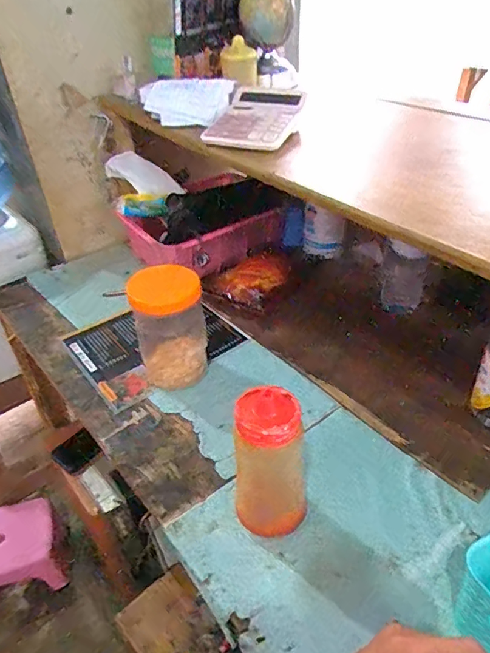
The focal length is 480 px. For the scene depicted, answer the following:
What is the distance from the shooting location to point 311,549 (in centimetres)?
51.5

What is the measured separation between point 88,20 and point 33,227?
482mm

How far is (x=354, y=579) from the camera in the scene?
0.493 metres

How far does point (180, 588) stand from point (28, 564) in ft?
2.089

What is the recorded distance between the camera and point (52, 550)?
1210 millimetres

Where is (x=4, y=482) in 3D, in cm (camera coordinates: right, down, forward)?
(-68.9, 44.8, 138.0)

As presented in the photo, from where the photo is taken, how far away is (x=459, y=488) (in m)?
0.558

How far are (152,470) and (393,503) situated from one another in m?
0.296

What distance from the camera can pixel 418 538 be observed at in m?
0.512

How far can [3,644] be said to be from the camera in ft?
3.681

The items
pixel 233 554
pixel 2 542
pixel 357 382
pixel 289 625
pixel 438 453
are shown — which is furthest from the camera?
pixel 2 542

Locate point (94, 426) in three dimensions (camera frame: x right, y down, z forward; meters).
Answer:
(-0.217, 0.146, 0.694)

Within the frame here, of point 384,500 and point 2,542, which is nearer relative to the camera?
point 384,500

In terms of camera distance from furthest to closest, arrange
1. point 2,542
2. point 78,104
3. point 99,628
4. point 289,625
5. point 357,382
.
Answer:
1. point 2,542
2. point 99,628
3. point 78,104
4. point 357,382
5. point 289,625

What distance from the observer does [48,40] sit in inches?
26.17

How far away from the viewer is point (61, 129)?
877 millimetres

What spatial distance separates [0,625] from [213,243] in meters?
1.062

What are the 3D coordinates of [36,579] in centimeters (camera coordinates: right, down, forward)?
(-52.1, 63.4, 119.3)

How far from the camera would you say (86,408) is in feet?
2.320

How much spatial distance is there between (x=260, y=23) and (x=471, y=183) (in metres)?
1.986

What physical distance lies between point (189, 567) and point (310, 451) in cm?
19.8

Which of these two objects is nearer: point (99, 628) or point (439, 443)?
point (439, 443)

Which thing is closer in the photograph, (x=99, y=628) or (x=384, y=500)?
(x=384, y=500)
